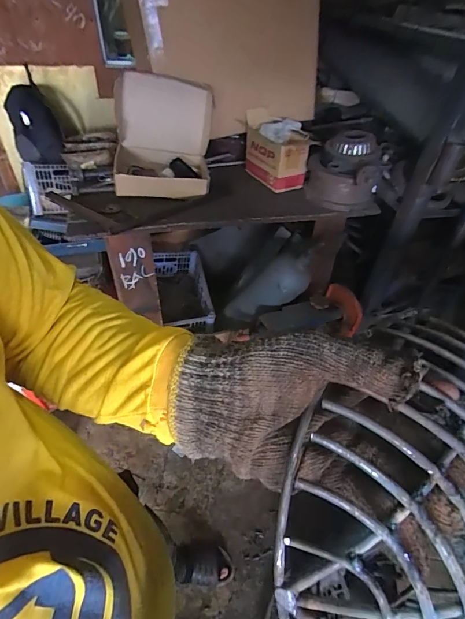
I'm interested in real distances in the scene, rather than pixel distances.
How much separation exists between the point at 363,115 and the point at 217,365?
160.5 centimetres

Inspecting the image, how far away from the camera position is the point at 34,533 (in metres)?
0.21

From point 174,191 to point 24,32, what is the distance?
102.4 centimetres

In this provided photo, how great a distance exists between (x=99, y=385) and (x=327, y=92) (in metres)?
1.72

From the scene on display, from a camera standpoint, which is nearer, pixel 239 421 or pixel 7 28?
pixel 239 421

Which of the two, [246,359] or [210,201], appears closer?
[246,359]

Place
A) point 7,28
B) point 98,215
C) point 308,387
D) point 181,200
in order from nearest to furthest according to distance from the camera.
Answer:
point 308,387, point 98,215, point 181,200, point 7,28

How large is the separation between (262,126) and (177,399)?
119.2cm

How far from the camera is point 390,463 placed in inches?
7.67

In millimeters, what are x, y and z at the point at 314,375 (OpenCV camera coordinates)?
(45, 37, 200)

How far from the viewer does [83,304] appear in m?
0.30

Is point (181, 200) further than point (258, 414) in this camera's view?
Yes

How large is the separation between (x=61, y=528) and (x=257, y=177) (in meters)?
1.19

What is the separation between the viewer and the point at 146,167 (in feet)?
3.84

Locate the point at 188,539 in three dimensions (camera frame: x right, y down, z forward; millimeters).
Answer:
(-136, 709, 1110)

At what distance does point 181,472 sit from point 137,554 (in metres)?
1.07

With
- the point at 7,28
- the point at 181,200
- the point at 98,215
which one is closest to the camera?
the point at 98,215

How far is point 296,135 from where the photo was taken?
1148mm

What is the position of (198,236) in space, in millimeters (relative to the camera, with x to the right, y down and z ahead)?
(-174, -370, 1824)

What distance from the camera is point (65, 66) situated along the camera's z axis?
1.51m

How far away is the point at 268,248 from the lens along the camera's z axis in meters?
1.73

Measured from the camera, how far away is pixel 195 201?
1083 mm

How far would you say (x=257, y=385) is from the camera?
20.2 cm
